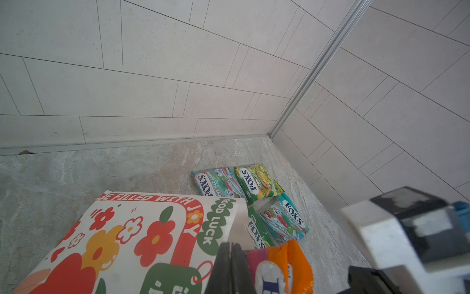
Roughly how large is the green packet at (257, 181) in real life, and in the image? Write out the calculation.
Actual size ≈ 12.4 cm
Opposite edges: (250, 165), (265, 197)
Size in the image = sqrt((265 - 250)^2 + (197 - 165)^2) = 35 px
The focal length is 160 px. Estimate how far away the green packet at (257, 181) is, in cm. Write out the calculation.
Depth = focal length * actual size / size in the image = 160 * 12.4 / 35 = 56.7 cm
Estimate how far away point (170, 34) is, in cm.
39.1
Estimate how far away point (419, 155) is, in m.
0.510
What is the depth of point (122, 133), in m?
0.506
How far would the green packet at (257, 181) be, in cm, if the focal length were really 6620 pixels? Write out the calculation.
Depth = focal length * actual size / size in the image = 6620 * 12.4 / 35 = 2345.4 cm
